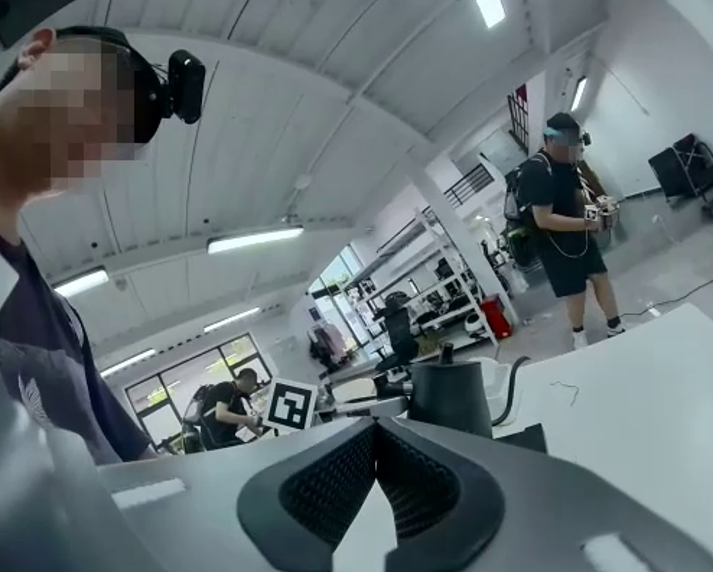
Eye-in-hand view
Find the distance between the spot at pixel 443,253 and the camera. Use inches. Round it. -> Maybe 97 in.
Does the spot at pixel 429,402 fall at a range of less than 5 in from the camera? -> no
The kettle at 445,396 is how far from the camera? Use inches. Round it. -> Approximately 9 in.
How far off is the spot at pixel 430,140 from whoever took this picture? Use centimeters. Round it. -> That's 262 cm.
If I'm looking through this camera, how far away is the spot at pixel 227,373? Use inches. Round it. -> Roughly 168 in.
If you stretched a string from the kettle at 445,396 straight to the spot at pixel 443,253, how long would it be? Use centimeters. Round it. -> I get 248 cm.
